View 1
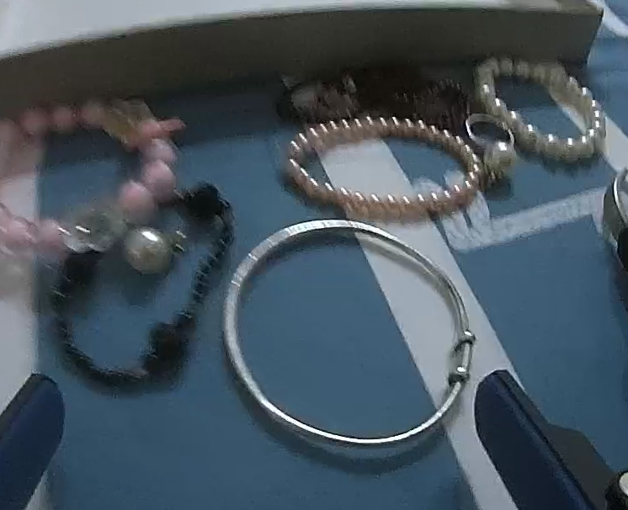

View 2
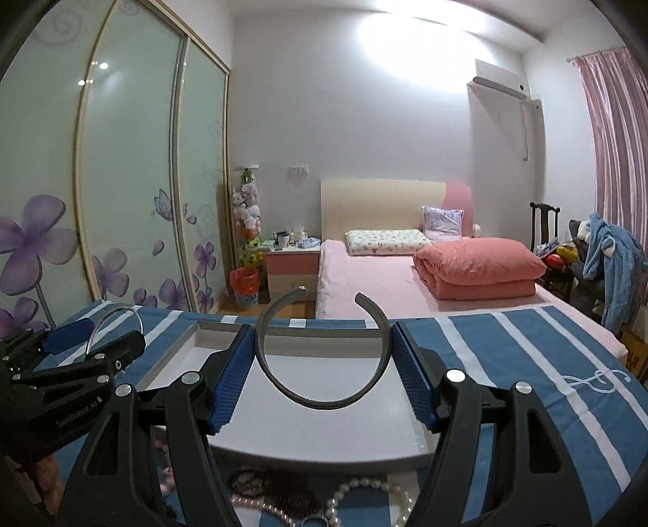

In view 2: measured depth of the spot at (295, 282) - 205 cm
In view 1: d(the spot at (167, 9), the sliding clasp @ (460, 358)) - 23 cm
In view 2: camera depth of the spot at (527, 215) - 212 cm
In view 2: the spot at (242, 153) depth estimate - 209 cm
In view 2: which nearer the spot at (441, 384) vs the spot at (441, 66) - the spot at (441, 384)
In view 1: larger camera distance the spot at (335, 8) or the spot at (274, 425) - the spot at (335, 8)
